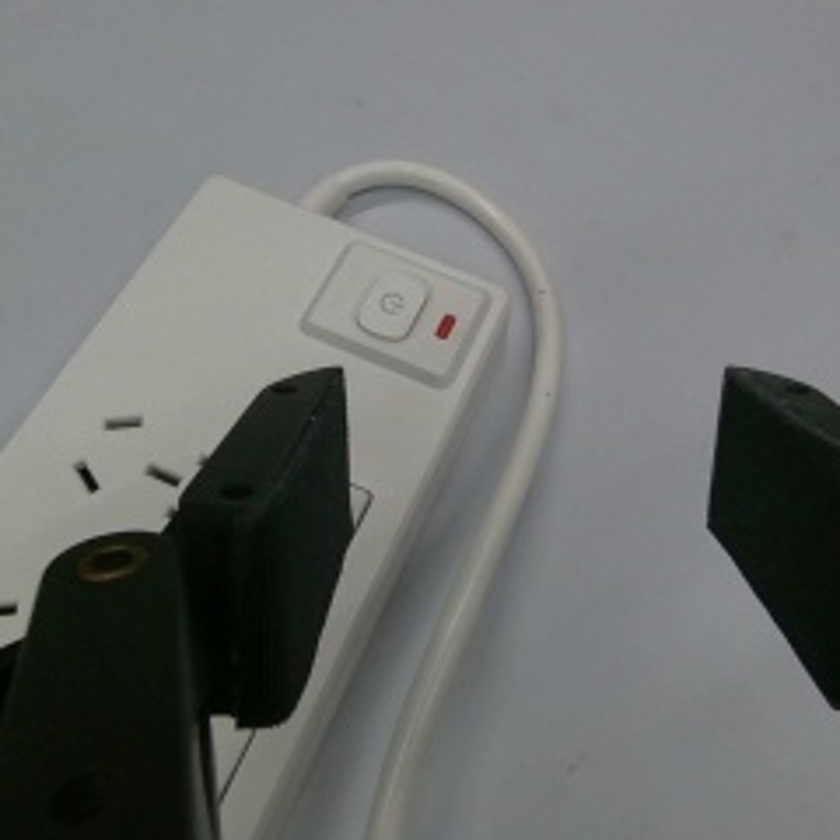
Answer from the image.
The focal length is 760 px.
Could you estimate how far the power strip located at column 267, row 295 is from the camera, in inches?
7 inches
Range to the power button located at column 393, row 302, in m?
0.18 metres
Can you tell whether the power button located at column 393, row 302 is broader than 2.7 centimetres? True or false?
False
